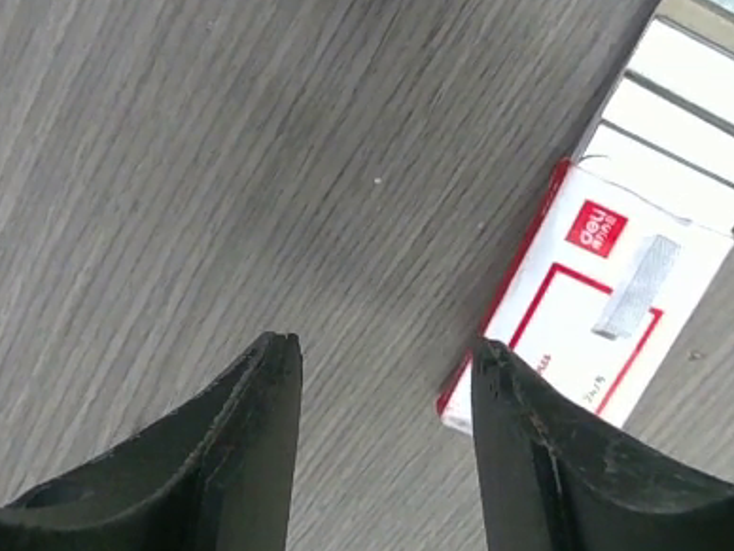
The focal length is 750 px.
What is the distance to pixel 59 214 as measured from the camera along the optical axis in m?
0.19

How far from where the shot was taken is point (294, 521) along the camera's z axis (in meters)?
0.21

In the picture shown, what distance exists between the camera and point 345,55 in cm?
16.3

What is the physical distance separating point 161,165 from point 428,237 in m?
0.07

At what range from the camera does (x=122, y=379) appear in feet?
0.66

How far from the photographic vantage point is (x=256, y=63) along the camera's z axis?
0.17 meters

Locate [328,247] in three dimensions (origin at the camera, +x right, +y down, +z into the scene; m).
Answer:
(-0.009, -0.007, 0.179)

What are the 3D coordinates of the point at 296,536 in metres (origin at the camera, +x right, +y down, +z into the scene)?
(-0.020, 0.073, 0.209)

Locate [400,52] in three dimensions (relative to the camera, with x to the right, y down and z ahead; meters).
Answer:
(0.007, -0.049, 0.161)

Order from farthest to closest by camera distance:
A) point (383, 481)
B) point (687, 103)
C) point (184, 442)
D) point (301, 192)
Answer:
1. point (383, 481)
2. point (301, 192)
3. point (687, 103)
4. point (184, 442)

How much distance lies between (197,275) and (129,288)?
0.063 ft

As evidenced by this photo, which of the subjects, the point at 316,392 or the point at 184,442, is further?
the point at 316,392

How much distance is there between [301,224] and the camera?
178mm

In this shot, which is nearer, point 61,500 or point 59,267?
point 61,500

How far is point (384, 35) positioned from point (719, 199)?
0.260ft

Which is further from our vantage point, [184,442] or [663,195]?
[663,195]

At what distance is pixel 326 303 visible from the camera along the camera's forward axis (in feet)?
0.60

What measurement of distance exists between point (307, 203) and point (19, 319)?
3.40 inches

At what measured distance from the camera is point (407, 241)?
6.89 inches

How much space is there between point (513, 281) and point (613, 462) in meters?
0.08

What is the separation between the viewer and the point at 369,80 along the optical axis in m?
0.16

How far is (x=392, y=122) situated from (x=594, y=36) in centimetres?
4.7

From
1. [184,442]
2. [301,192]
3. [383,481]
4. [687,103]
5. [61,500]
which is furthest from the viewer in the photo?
[383,481]
